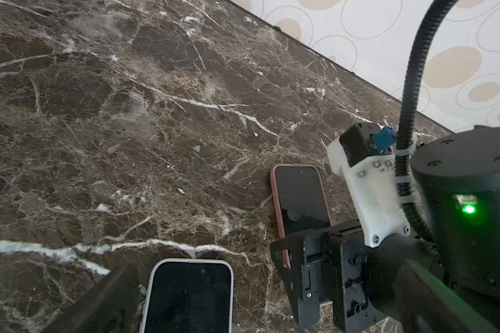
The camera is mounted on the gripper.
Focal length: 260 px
Q: How far away along the pointing direction is the phone near [300, 206] from the gripper fingertips (mm)?
A: 188 mm or so.
Q: L/R offset to the phone near [300, 206] from the tips (mm)?
A: Looks like 45 mm to the right.
